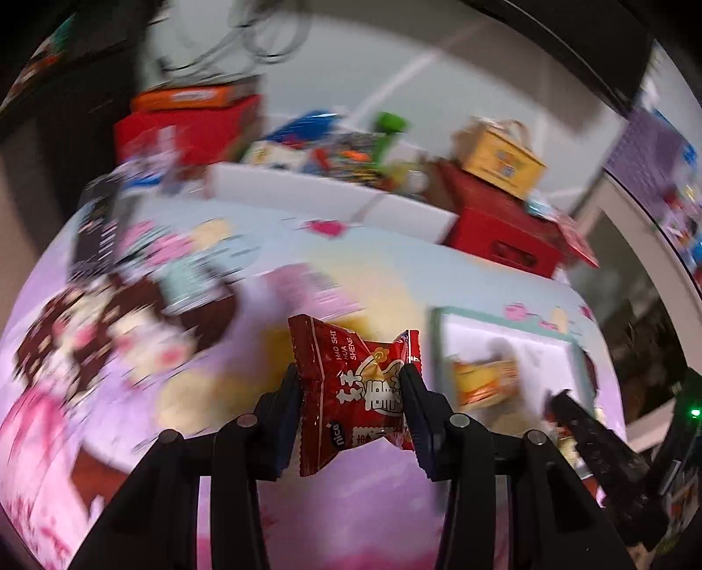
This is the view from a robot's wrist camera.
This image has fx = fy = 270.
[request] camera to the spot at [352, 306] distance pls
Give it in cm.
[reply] 24.0
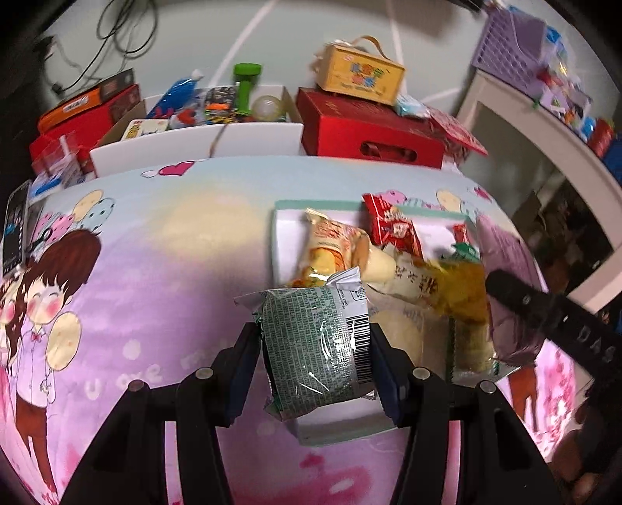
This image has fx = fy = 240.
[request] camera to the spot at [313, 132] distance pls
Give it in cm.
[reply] 42.5
